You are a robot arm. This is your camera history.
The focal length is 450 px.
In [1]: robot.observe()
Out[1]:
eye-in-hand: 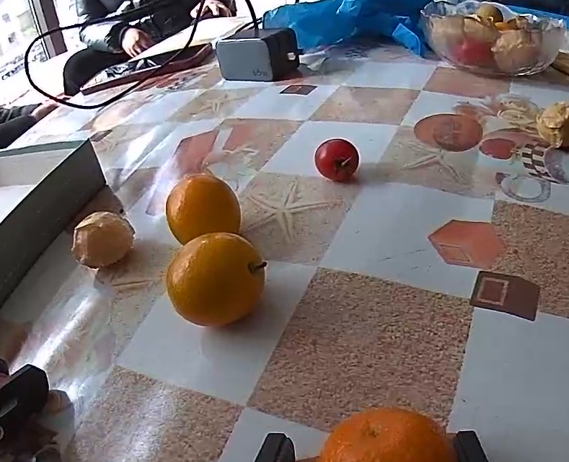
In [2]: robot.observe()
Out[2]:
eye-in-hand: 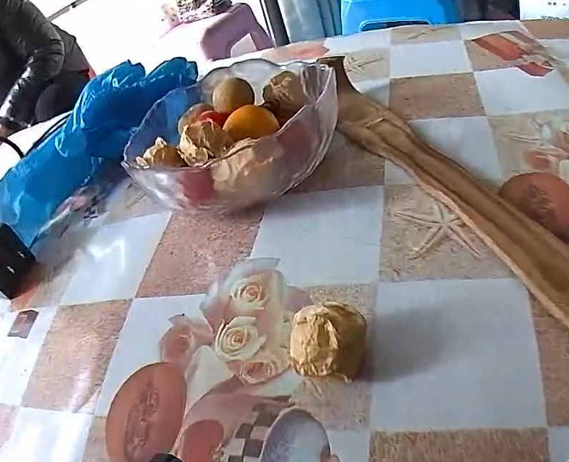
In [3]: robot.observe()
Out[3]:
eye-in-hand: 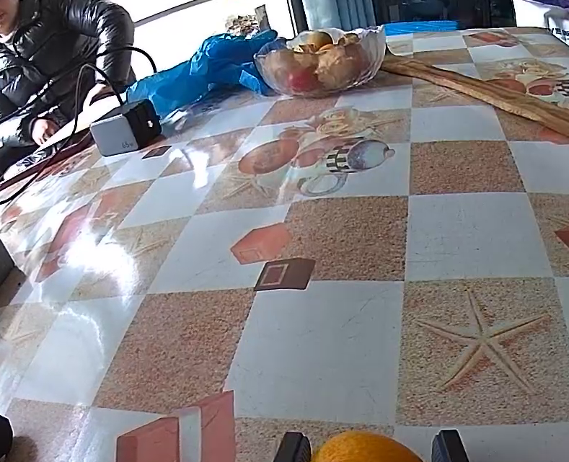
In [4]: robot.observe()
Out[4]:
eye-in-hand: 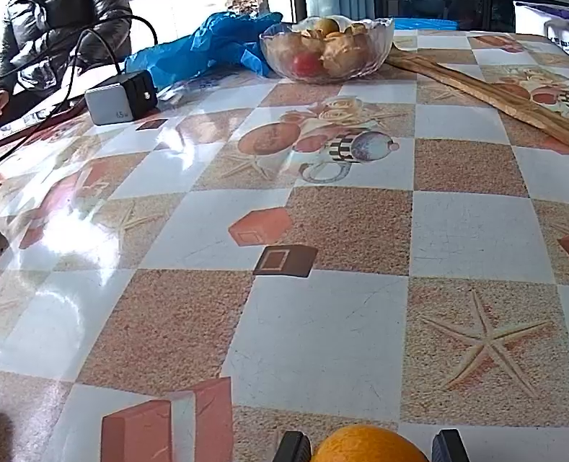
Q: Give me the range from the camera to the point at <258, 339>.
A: About 16 cm.
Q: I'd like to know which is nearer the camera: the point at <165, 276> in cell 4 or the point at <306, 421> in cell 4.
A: The point at <306, 421> in cell 4.
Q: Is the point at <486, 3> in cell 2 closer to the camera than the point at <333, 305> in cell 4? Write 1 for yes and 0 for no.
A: 0
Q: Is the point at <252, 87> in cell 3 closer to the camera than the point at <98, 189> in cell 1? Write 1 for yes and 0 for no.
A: 0
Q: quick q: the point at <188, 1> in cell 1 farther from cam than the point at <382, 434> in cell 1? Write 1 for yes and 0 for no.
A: 1
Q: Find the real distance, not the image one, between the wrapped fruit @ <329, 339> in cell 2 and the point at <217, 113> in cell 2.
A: About 16 cm.
